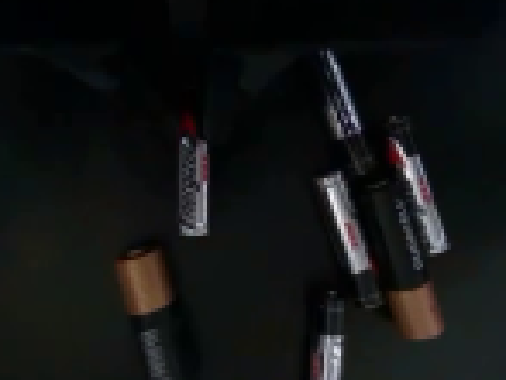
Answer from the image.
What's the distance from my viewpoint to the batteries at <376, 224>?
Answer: ~11.1 cm
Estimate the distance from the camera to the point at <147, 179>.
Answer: ~11.1 cm
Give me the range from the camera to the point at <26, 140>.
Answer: ~10.6 cm
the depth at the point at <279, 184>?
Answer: ~11.6 cm
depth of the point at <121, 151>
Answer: ~10.9 cm
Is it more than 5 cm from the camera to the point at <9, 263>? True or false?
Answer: true
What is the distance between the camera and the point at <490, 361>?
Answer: ~12.7 cm
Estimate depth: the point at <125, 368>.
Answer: ~11.1 cm
